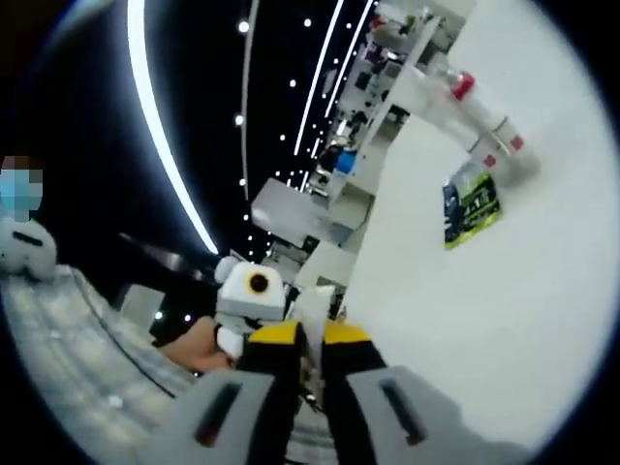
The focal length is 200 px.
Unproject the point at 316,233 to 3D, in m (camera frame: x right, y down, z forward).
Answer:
(0.138, 0.072, 4.724)

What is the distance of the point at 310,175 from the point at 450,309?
5670 millimetres

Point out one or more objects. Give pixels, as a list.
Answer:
- table (484,329)

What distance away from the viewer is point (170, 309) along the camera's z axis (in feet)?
10.12

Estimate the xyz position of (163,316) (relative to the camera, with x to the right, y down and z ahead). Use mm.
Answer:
(-2804, 1631, 2864)

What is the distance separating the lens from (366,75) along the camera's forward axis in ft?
12.69

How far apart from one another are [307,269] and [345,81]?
513.0 centimetres

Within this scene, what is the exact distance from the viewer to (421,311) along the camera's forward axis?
251 mm

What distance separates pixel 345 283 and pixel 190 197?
2.12 metres

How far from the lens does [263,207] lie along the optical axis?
486.0 cm

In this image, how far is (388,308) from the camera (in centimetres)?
34.7

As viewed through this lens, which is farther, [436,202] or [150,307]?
[150,307]

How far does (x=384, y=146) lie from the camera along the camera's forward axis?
8.207ft

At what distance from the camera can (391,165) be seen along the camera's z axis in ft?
2.68

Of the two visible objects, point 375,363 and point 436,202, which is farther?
point 436,202

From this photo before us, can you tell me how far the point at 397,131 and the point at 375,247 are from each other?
9.566 ft

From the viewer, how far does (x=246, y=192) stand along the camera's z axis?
4.42 m

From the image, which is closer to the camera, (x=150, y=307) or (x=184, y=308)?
(x=150, y=307)
